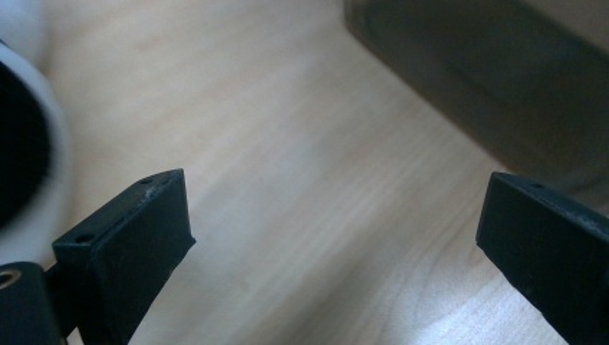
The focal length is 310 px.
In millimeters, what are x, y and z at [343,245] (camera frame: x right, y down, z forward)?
(19, 35, 150)

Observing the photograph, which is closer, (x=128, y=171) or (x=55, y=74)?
(x=128, y=171)

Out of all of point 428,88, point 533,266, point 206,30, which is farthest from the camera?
point 206,30

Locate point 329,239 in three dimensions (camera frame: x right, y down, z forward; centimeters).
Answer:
(1.2, 3.2, 15.1)

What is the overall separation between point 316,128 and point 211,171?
0.06m

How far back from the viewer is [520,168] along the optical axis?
6.59 inches

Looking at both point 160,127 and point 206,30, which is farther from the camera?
point 206,30

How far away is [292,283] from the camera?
0.14m

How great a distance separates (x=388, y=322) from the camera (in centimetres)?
13.6

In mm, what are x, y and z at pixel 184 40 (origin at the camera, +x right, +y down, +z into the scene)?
(-80, -88, 208)

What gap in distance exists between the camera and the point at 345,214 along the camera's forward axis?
0.16 metres

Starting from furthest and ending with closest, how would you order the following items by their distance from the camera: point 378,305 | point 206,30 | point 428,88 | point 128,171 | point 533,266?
point 206,30, point 428,88, point 128,171, point 378,305, point 533,266

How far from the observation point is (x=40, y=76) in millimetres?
194

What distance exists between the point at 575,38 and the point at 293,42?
0.19 m

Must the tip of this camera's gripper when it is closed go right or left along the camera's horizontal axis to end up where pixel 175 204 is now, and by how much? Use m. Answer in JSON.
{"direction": "left", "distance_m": 0.043}

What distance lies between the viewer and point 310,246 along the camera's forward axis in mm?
150

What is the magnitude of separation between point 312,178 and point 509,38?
0.17 m

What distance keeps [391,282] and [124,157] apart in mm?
153

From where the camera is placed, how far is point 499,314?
13.7 centimetres

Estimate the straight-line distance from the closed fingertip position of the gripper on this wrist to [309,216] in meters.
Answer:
0.05

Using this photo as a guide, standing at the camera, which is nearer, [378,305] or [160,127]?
[378,305]

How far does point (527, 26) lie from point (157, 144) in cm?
25.6

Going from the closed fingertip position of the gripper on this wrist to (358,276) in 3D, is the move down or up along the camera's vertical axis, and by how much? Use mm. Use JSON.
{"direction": "down", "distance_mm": 41}

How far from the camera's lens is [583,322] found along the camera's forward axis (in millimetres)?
62

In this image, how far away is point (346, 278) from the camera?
14.4 centimetres

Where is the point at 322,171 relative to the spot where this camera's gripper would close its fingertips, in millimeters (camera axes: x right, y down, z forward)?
(0, -8, 53)

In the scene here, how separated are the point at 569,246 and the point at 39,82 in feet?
0.86
